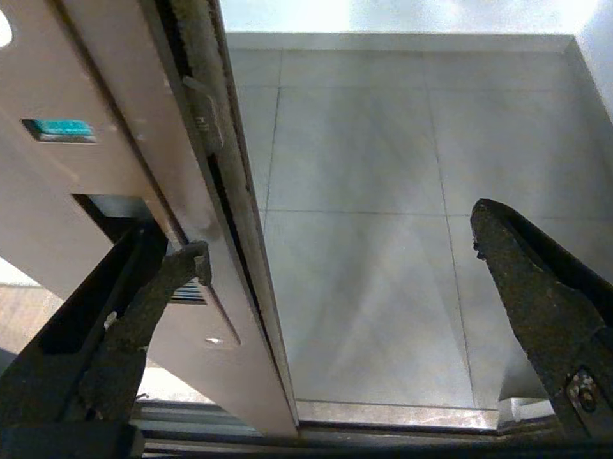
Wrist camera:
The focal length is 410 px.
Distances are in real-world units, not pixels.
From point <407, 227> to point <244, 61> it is 0.91 meters.
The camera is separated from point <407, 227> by 1.27 meters.
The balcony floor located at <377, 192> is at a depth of 1.32 meters.
